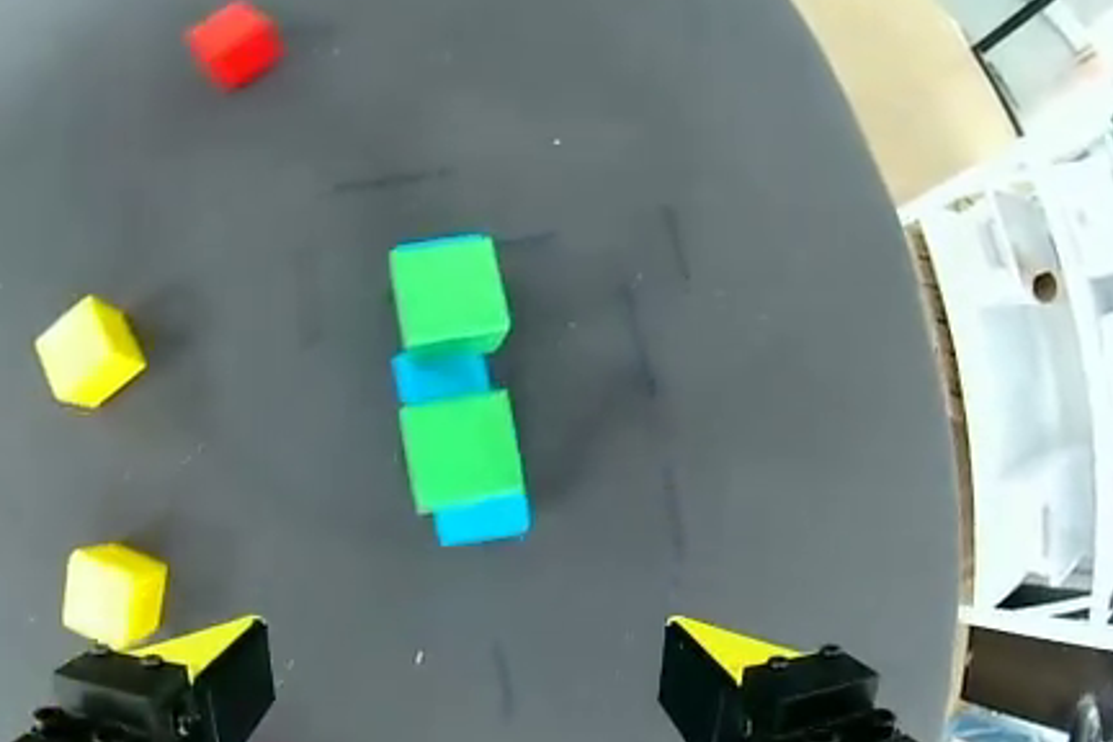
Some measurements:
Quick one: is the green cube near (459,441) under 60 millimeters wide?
yes
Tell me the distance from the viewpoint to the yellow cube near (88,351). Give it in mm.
162
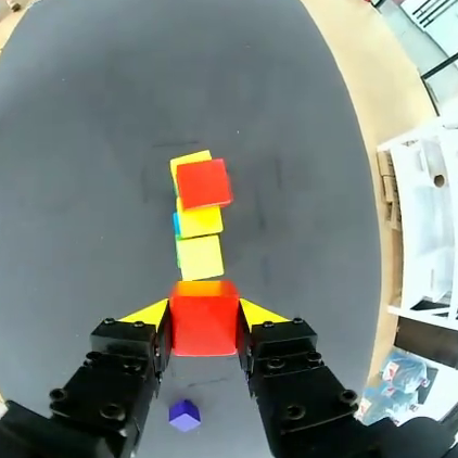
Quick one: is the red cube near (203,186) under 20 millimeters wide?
no
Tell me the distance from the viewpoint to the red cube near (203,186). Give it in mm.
140
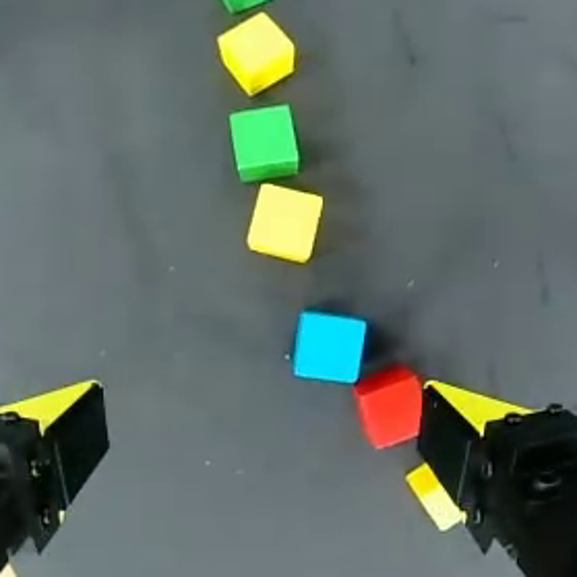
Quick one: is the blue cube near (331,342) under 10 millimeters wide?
no
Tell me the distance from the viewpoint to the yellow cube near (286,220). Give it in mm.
202
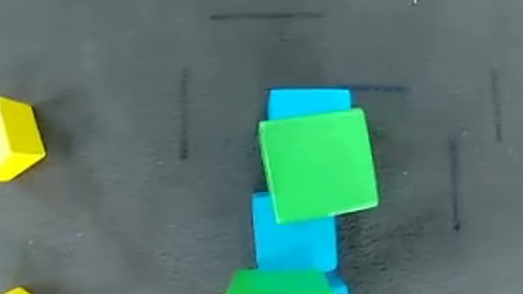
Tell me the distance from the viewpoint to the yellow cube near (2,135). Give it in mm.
111
